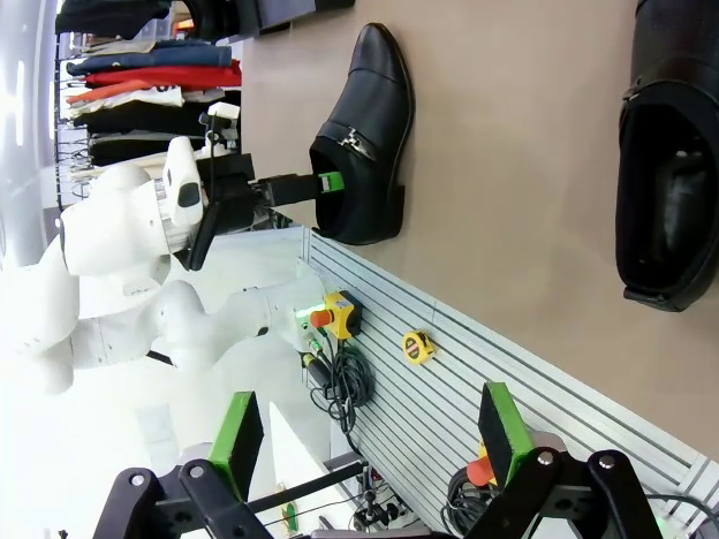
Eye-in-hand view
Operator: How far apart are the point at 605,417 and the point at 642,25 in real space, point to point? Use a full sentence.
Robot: The segment joining the point at 605,417 and the point at 642,25 has a length of 43.9 centimetres.
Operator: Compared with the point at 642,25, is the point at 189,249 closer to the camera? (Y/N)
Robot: N.
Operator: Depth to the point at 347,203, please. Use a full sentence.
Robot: In this image, the depth of the point at 347,203 is roughly 48.5 centimetres.
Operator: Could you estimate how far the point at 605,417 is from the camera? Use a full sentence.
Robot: In camera coordinates, the point at 605,417 has a depth of 43.7 centimetres.
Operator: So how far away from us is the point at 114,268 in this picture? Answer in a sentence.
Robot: The distance between the camera and the point at 114,268 comes out to 40.9 centimetres.
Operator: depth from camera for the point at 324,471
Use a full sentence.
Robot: The point at 324,471 lies at roughly 101.9 centimetres from the camera.
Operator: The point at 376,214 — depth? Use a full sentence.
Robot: The z-distance from the camera to the point at 376,214 is 48.5 centimetres.
